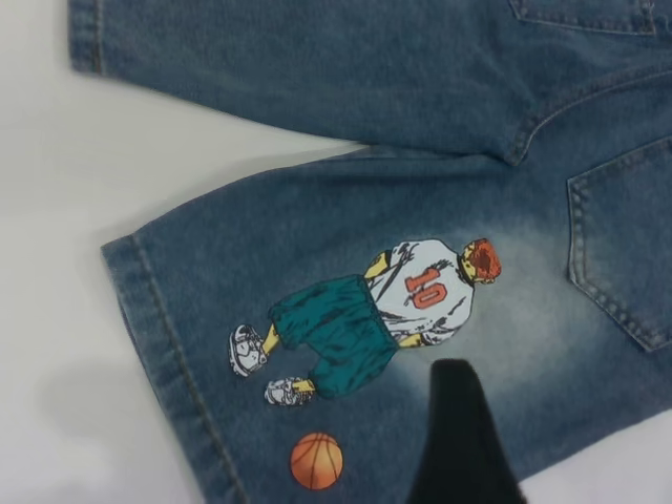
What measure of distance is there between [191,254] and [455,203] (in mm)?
141

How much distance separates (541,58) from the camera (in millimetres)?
374

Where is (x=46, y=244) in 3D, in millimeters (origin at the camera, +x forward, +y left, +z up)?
(308, 140, 7)

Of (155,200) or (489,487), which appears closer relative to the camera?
(489,487)

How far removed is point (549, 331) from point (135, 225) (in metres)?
0.218

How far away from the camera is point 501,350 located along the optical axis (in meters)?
0.333

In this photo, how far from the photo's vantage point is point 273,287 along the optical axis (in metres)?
0.319

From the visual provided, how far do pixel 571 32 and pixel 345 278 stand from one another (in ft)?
0.668

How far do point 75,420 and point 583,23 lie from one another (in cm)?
35.1

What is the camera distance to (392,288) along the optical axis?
1.085 ft

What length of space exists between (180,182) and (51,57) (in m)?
0.091

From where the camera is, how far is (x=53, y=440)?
0.946 feet

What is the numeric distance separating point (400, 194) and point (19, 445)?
0.216m

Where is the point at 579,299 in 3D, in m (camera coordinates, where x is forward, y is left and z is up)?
(0.346, -0.126, -0.022)

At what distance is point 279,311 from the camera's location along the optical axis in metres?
0.317

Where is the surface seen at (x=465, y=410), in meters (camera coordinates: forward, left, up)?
(0.104, -0.020, -0.024)

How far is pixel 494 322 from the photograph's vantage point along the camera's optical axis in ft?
1.103

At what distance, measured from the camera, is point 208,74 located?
0.337m

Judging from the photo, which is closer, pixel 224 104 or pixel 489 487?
pixel 489 487

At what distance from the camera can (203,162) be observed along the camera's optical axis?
32.9 cm
